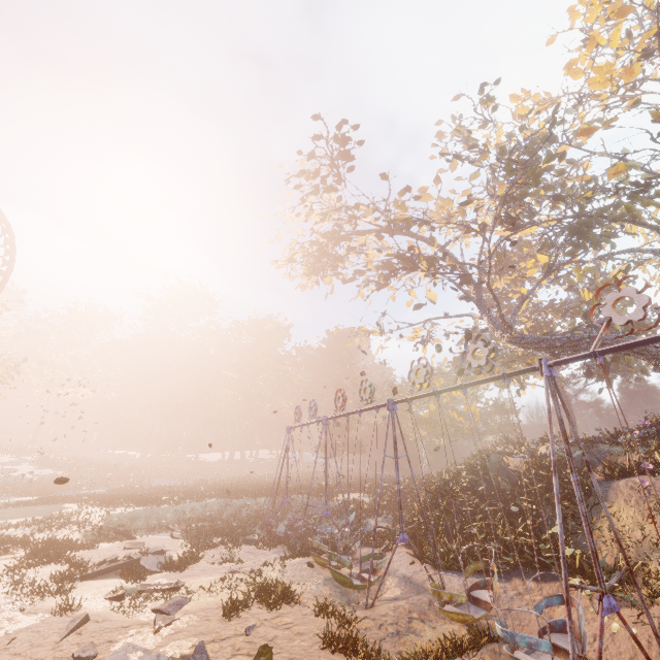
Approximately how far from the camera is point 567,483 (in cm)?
1377

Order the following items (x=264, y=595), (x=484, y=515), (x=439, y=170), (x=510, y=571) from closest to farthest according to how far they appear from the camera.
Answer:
1. (x=264, y=595)
2. (x=510, y=571)
3. (x=484, y=515)
4. (x=439, y=170)

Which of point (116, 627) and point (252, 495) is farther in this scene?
point (252, 495)

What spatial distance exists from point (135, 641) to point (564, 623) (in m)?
10.3

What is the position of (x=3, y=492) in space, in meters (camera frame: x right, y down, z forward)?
(-32.14, 16.00, 32.50)

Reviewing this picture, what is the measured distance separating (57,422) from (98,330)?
32398 millimetres

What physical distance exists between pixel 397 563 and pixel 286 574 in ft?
15.5

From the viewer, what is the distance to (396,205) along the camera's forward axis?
21141 mm

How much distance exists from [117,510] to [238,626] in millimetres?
18430

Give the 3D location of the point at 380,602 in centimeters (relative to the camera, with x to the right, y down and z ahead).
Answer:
(158, 861, 1041)

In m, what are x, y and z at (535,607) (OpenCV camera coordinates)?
(4.97, 6.71, 7.96)

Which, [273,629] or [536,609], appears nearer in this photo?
[536,609]

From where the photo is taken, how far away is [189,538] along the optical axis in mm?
18578

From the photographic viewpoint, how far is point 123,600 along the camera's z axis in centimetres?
1054

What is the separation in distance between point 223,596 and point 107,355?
65921 mm

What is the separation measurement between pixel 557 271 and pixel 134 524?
1324 inches

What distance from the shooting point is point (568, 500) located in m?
13.2

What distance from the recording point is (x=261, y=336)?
250 feet

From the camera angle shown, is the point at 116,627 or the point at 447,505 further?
the point at 447,505

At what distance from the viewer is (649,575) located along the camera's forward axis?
9508 millimetres

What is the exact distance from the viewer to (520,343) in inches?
784

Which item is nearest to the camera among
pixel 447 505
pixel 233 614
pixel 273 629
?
pixel 273 629

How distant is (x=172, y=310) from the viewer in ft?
251
